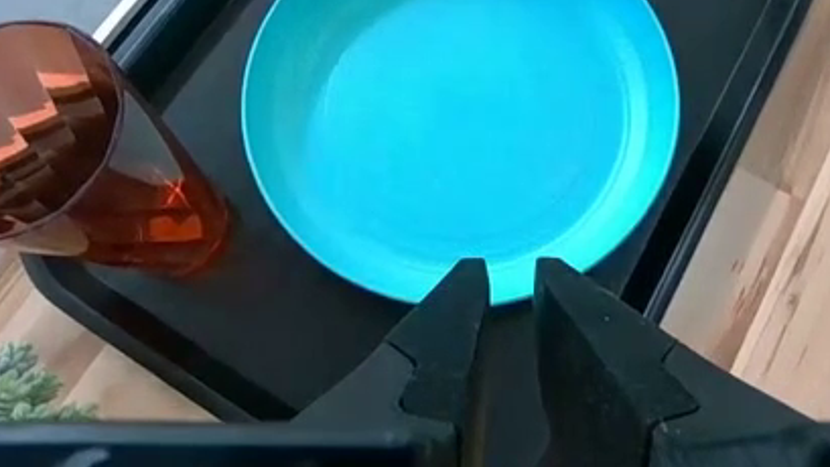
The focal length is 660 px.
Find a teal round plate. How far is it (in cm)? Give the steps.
Location: (459, 100)
Edges: (242, 100), (678, 110)
Size in pixels = sqrt((678 - 242)^2 + (110 - 100)^2) = 436 px
Real size: about 25.2 cm
Distance = focal length * real size / size in pixels = 660 * 25.2 / 436 = 38.1 cm
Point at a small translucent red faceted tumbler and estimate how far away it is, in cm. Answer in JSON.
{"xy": [39, 167], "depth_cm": 29.9}
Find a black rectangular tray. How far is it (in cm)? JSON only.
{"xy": [252, 336], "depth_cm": 37.0}
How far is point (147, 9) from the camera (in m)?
0.421
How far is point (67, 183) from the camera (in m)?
0.315
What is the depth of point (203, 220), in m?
0.348
